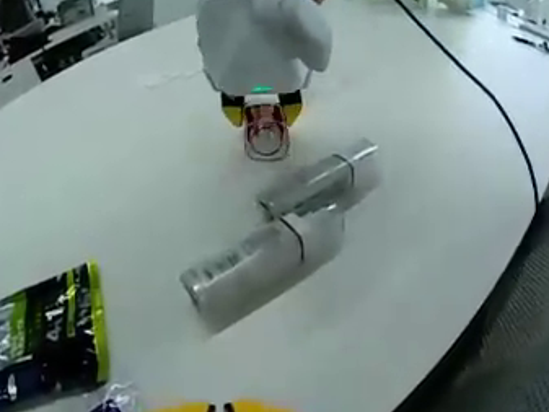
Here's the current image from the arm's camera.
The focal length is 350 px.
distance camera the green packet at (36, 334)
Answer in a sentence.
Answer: The depth of the green packet at (36, 334) is 212 millimetres.
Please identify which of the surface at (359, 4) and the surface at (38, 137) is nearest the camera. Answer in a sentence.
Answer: Measured from the camera, the closer of the surface at (359, 4) and the surface at (38, 137) is the surface at (38, 137).
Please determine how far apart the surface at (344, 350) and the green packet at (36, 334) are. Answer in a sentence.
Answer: The green packet at (36, 334) lies at a distance from the surface at (344, 350) of about 234 millimetres.
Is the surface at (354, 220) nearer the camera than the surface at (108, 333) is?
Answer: no
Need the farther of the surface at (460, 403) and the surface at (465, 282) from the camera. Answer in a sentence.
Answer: Of the surface at (460, 403) and the surface at (465, 282), the more remote from the camera is the surface at (465, 282).
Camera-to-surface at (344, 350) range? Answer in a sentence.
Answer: Along the camera's viewing axis, the surface at (344, 350) is 196 millimetres out.
